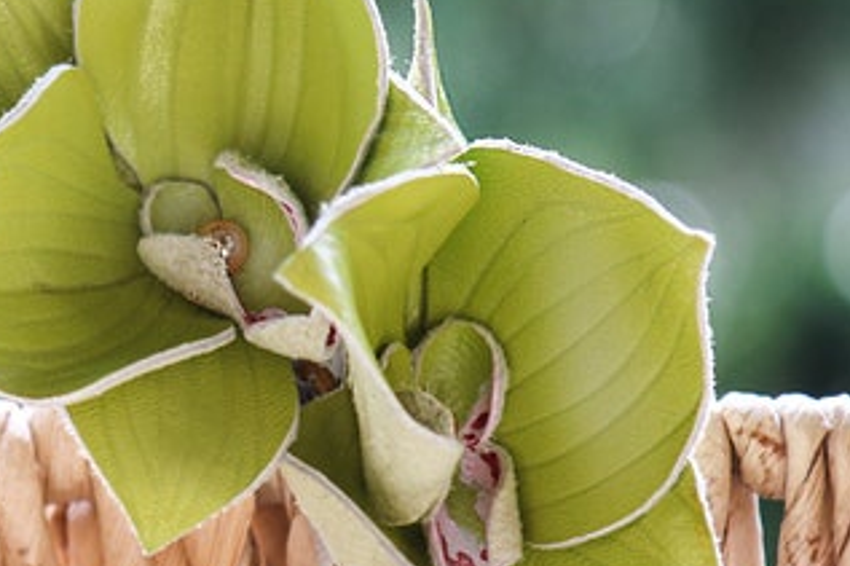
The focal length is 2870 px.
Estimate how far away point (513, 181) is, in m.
0.347
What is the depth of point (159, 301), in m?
0.354
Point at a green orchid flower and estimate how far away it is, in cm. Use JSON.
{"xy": [172, 186], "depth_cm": 35.5}
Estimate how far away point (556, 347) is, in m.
0.347
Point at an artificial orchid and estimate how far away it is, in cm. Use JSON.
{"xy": [277, 237], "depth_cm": 35.3}
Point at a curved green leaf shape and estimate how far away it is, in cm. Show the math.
Pixel: (583, 331)
Edges: (529, 148), (626, 519)
Size in the image = sqrt((626 - 529)^2 + (519 - 148)^2) = 383 px
True size ≈ 4.6 cm
Distance from the camera = focal length * true size / size in the image = 2870 * 4.6 / 383 = 34.5 cm
